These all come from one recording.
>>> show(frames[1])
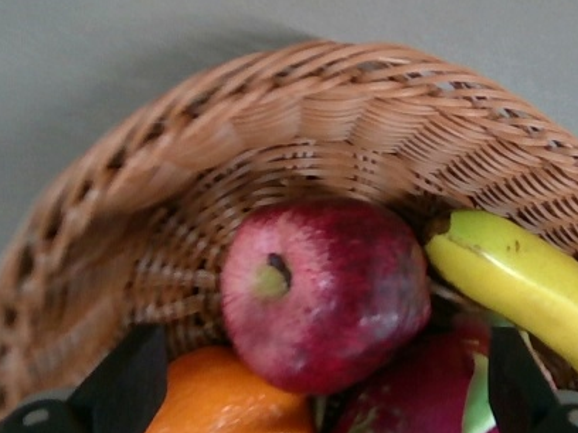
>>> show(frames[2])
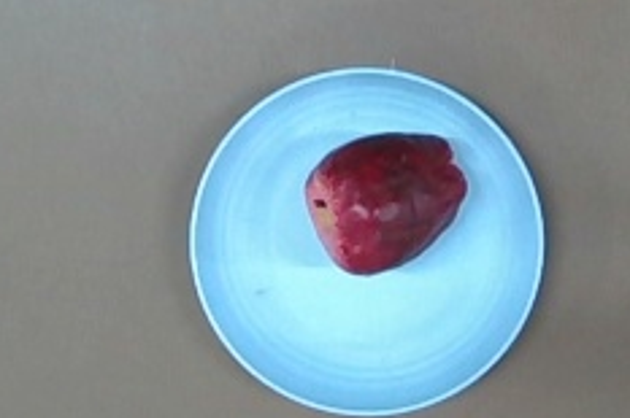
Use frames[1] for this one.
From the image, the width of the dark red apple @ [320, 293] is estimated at 7.7cm.
